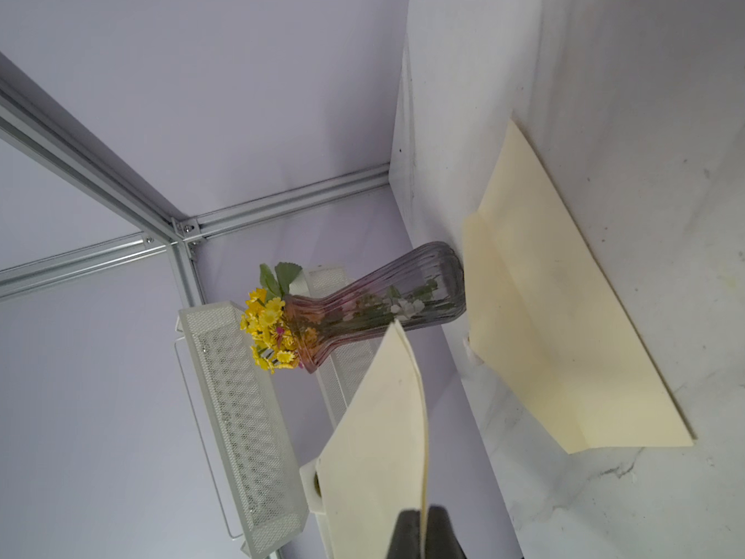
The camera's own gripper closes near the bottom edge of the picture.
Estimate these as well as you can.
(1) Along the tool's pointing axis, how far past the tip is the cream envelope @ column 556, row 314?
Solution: 20.0 cm.
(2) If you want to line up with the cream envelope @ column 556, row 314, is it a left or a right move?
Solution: For the cream envelope @ column 556, row 314, it's right.
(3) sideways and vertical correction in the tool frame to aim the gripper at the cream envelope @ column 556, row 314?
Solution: Shift 10.5 cm right and 4.1 cm down.
